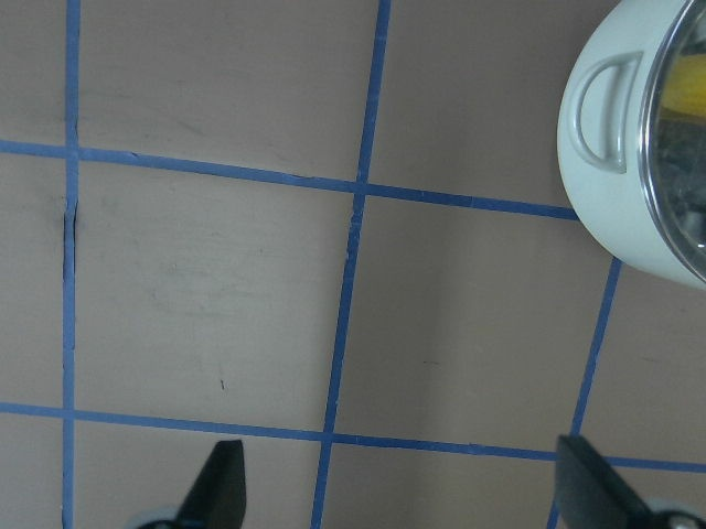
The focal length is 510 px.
Tell me how far into the scene the point at (425, 273) sits, measured from the camera.
45.7 cm.
Tell me how far into the scene the point at (116, 335) sits, measured from the camera.
45.6 cm.
Tell me how far into the scene the point at (325, 181) sits, measured from the camera.
43.5 cm.
Tell me how far into the scene the point at (6, 259) sits, measured from the camera.
43.7 cm.
Tell me how far into the scene the point at (52, 420) sits, measured from the camera.
47.1 cm.
